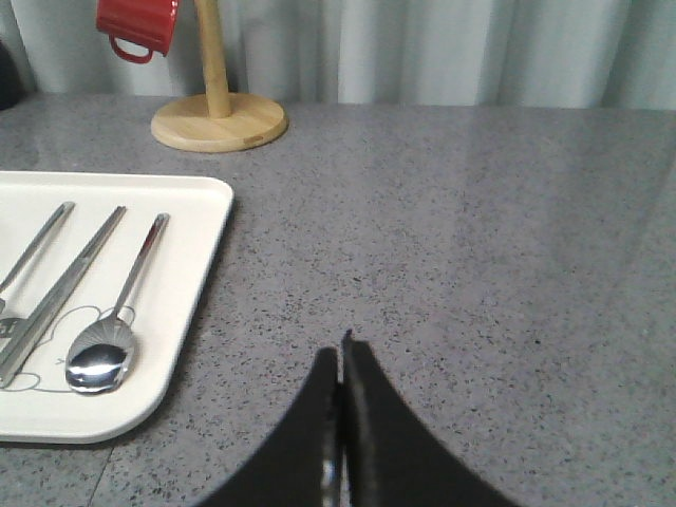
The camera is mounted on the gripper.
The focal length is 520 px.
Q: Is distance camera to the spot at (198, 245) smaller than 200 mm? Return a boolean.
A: False
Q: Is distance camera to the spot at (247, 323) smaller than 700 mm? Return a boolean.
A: True
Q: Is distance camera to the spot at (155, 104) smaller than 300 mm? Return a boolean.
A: False
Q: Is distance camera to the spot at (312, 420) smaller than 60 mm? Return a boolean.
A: False
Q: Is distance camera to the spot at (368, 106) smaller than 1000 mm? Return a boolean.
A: True
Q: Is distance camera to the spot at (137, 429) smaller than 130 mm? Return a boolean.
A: False
